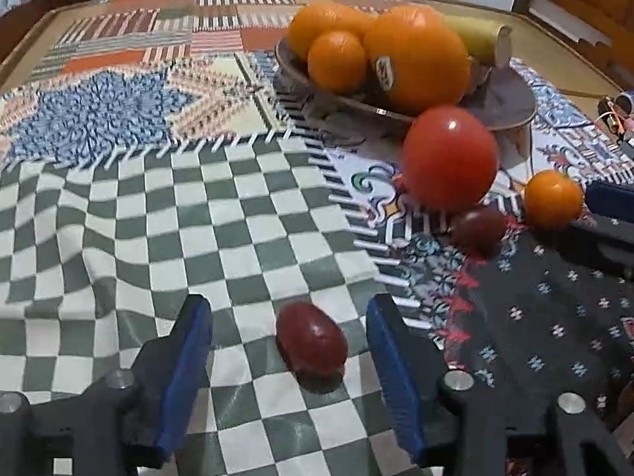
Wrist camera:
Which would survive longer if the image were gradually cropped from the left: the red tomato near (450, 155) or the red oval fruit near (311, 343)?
The red tomato

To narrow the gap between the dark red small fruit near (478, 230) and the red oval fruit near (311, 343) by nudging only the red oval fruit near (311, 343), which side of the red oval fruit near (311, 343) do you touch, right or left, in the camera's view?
Left

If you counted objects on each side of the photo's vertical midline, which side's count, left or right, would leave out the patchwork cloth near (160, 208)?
Right

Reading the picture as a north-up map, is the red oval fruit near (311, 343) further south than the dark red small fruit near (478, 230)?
Yes

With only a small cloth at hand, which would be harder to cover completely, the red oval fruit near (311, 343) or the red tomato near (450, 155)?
The red tomato

